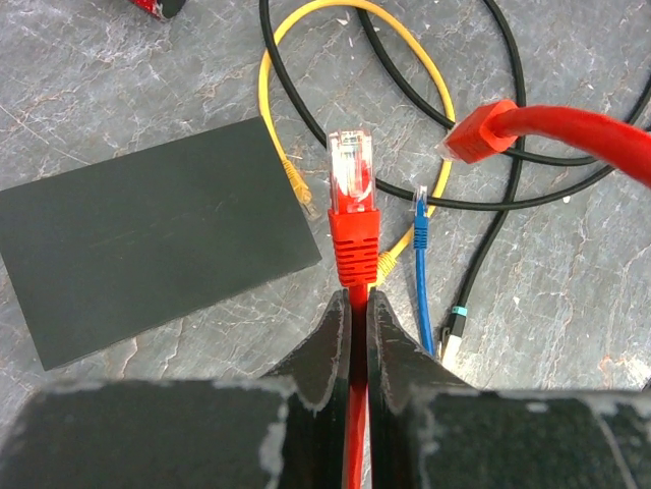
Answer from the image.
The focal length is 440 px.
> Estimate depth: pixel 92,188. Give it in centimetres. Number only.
26.0
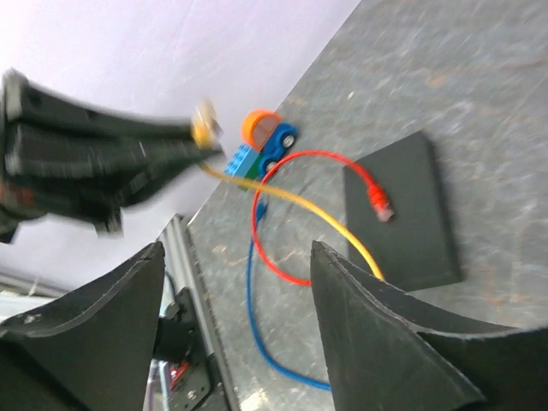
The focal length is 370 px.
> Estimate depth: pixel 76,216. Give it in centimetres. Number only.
22.7
